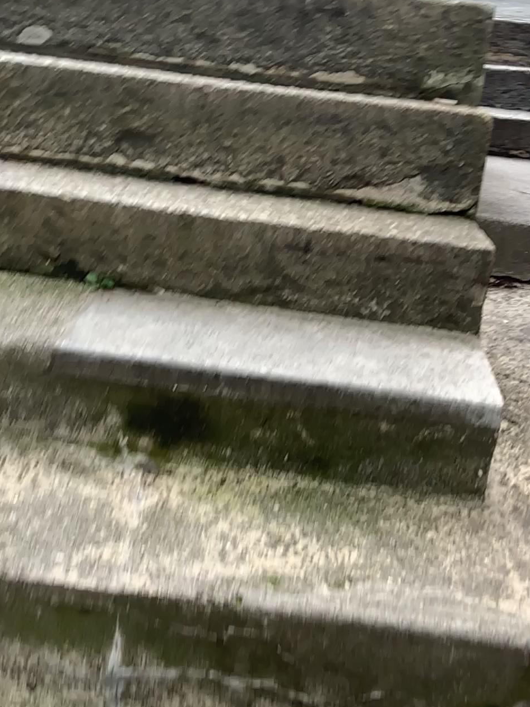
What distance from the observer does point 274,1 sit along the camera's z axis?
5.87 feet

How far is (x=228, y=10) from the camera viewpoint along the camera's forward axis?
1791 millimetres

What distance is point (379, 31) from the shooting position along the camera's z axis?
176 centimetres

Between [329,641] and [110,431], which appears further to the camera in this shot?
[110,431]

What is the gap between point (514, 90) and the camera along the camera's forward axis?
3749mm

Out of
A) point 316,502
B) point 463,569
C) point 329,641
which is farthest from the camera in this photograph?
point 316,502

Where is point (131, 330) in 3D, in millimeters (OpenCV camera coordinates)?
(-194, -34, 1290)

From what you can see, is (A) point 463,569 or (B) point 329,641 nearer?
(B) point 329,641

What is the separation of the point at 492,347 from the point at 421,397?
74 centimetres

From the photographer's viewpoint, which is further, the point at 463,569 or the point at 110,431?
the point at 110,431

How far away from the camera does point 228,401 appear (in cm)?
121

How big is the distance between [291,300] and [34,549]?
1.95ft

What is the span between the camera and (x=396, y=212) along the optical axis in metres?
1.59

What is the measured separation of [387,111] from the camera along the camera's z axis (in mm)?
1608

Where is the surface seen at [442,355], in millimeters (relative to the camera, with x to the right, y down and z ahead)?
(256, 3, 1298)

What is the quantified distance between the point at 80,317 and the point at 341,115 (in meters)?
0.63

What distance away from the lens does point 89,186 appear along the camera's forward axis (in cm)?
148

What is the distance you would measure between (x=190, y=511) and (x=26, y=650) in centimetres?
25

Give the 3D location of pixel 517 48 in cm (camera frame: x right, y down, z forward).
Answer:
(109, -132, 386)

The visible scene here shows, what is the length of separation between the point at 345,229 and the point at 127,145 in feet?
1.59

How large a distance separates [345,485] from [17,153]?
0.91 metres

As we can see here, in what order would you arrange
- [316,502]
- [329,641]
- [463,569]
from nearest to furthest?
[329,641]
[463,569]
[316,502]

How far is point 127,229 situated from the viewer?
142 cm
